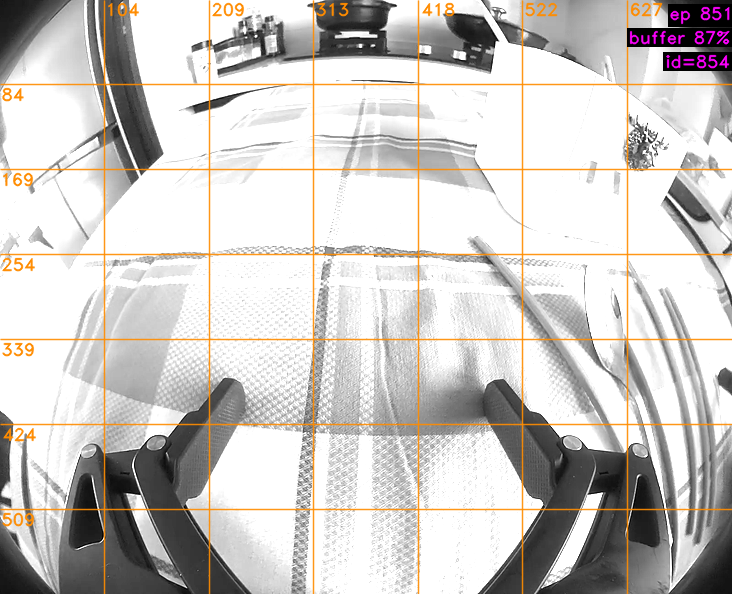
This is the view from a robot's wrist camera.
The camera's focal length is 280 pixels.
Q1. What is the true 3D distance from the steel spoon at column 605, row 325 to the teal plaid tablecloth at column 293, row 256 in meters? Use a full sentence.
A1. Taking depth into account, the steel spoon at column 605, row 325 and the teal plaid tablecloth at column 293, row 256 are 0.178 m apart.

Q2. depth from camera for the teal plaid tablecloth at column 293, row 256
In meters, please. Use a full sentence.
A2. The camera sees the teal plaid tablecloth at column 293, row 256 at a depth of 0.152 m.

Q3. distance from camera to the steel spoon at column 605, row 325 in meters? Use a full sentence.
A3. The camera is separated from the steel spoon at column 605, row 325 by 0.110 m.

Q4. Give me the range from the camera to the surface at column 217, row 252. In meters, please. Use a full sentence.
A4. The z-distance from the camera to the surface at column 217, row 252 is 0.155 m.

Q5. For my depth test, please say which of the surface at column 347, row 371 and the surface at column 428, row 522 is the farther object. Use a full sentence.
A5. Out of the surface at column 347, row 371 and the surface at column 428, row 522, the one further from the camera is the surface at column 347, row 371.

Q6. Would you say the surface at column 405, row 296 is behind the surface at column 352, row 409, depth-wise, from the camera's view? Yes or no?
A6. yes

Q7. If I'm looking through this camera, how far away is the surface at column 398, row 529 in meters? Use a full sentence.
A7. The depth of the surface at column 398, row 529 is 0.077 m.

